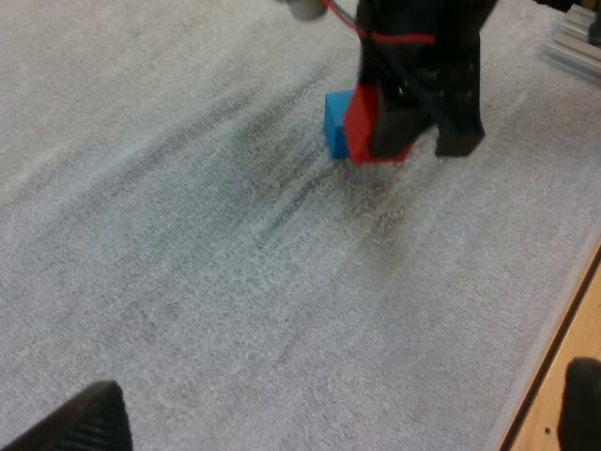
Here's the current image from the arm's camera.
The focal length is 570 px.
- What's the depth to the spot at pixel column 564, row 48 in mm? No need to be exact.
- That's 552 millimetres.
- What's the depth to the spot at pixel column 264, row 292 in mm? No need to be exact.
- That's 411 millimetres.
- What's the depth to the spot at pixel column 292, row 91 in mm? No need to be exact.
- That's 521 millimetres.
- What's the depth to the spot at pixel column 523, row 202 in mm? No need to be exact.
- That's 452 millimetres.
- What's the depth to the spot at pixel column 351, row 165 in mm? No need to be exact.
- That's 474 millimetres.
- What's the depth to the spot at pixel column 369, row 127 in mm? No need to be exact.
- That's 361 millimetres.
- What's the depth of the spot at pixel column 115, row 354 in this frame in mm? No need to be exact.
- That's 386 millimetres.
